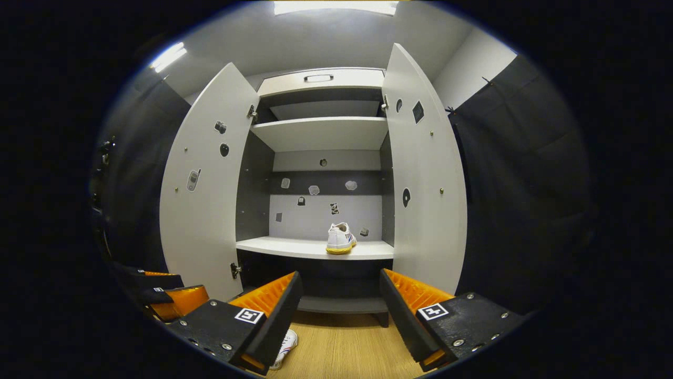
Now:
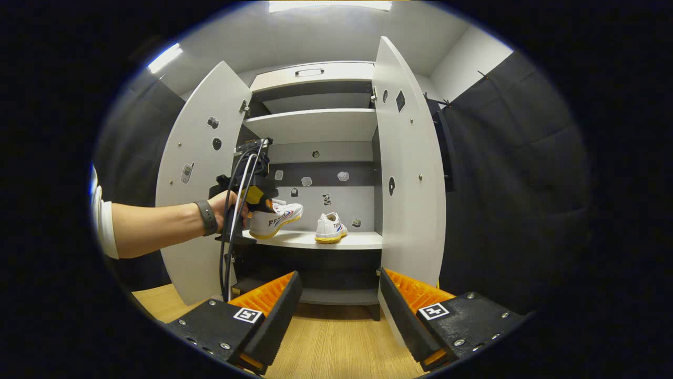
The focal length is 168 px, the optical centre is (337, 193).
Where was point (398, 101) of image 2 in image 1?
[415, 112]
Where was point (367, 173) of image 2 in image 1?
[375, 182]
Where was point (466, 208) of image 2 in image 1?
[472, 216]
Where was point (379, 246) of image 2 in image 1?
[391, 255]
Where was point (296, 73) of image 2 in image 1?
[305, 79]
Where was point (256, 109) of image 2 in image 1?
[263, 114]
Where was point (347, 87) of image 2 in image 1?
[356, 94]
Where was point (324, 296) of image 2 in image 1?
[333, 306]
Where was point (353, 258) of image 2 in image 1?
[363, 267]
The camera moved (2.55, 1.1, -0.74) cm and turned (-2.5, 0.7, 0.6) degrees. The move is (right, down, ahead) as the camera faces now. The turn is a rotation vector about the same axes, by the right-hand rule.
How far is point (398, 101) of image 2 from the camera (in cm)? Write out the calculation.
Match in image 1: (415, 112)
Lens distortion: too large to triangulate
Estimated depth ≈ 26.7 cm
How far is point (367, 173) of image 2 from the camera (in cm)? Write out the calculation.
Match in image 1: (375, 182)
Lens distortion: small
With the camera's turn undone = (375, 182) rotated by (2.5, -0.7, -0.6) degrees = (373, 174)
Parallax in x = 373 - 367 = 6 px, too small to triangulate
Estimated depth ≈ 74.3 cm
